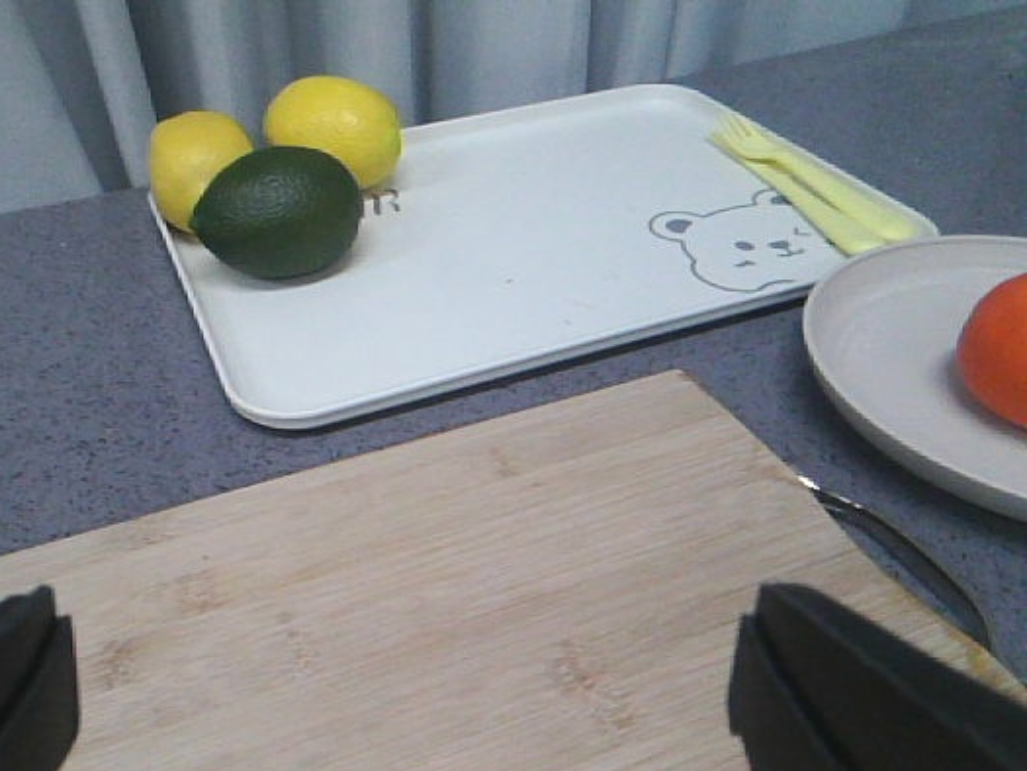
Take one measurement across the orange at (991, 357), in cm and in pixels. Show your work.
True size ≈ 4.9 cm
Endpoints: (991, 288), (991, 409)
Size in pixels = 409 - 288 = 121 px
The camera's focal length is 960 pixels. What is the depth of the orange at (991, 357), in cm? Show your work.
Depth = focal length * true size / size in pixels = 960 * 4.9 / 121 = 38.9 cm
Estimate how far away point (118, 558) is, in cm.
33.8
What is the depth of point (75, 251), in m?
0.549
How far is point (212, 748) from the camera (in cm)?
27.8
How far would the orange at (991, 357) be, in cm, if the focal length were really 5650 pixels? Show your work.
Depth = focal length * true size / size in pixels = 5650 * 4.9 / 121 = 228.8 cm
